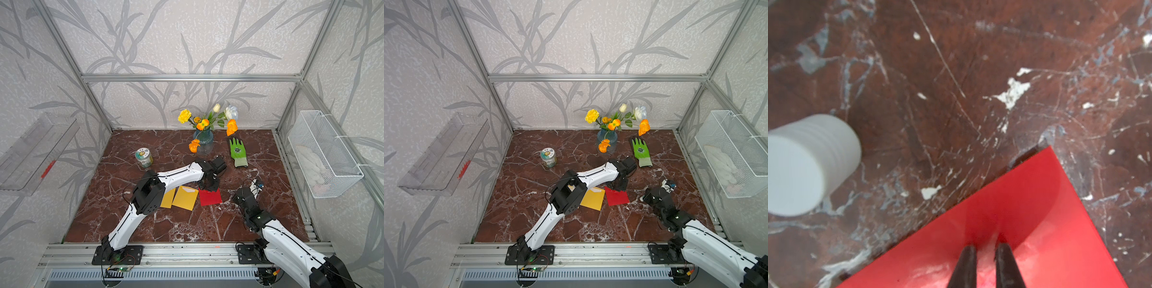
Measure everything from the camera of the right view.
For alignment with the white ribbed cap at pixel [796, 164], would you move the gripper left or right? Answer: left
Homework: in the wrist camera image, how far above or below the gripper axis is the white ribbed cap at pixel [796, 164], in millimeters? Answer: 54 up
